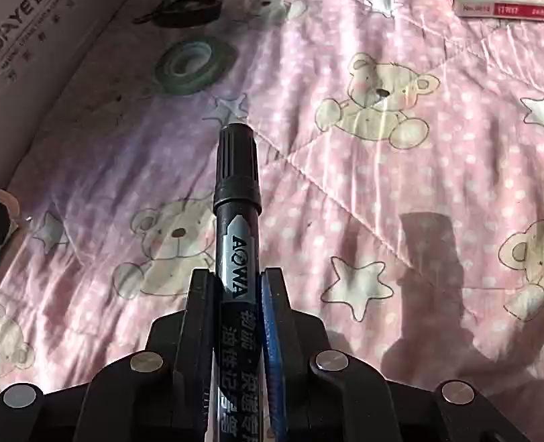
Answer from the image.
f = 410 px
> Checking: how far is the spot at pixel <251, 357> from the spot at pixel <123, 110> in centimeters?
21.0
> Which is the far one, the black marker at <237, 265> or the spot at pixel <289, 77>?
spot at pixel <289, 77>
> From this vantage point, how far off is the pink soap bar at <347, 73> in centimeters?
can't see any pink soap bar
